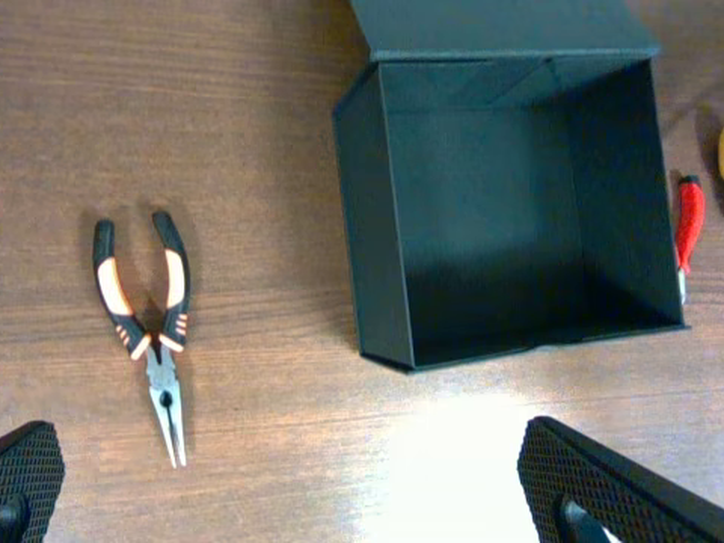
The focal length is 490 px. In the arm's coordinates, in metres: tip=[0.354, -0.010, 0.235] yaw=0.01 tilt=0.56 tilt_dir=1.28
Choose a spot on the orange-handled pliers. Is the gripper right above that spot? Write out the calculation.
Orange-handled pliers: at (139, 341)
Going straight down, the gripper lands at: (226, 346)
Error right in the picture ≈ -0.055 m
Error up in the picture ≈ 0.006 m
Picture right, in the arm's axes = (cos(yaw), sin(yaw)) = (cos(0.01), sin(0.01)) = (1.000, 0.010)
Picture up, in the arm's axes = (-sin(yaw), cos(yaw)) = (-0.010, 1.000)
Move = error right × picture right + error up × picture up = -0.055 × (1.000, 0.010) + 0.006 × (-0.010, 1.000) = (-0.055, 0.005) m
New position = tip + move = (0.354, -0.010) + (-0.055, 0.005) = (0.299, -0.005) m
Distance to move = √((-0.055)² + 0.005²) = 0.055 m
Lined up (within 0.02 m)? 0.055 ≥ 0.02, so no
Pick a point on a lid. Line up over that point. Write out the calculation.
Lid: at (415, 29)
Going straight down, the gripper lands at: (226, 346)
Error right in the picture ≈ 0.105 m
Error up in the picture ≈ 0.196 m
Picture right, in the arm's axes = (cos(yaw), sin(yaw)) = (cos(0.01), sin(0.01)) = (1.000, 0.010)
Picture up, in the arm's axes = (-sin(yaw), cos(yaw)) = (-0.010, 1.000)
Move = error right × picture right + error up × picture up = 0.105 × (1.000, 0.010) + 0.196 × (-0.010, 1.000) = (0.103, 0.197) m
New position = tip + move = (0.354, -0.010) + (0.103, 0.197) = (0.457, 0.187) m
Distance to move = √(0.103² + 0.197²) = 0.222 m
Lined up already (within 0.02 m)? 0.222 ≥ 0.02, so no
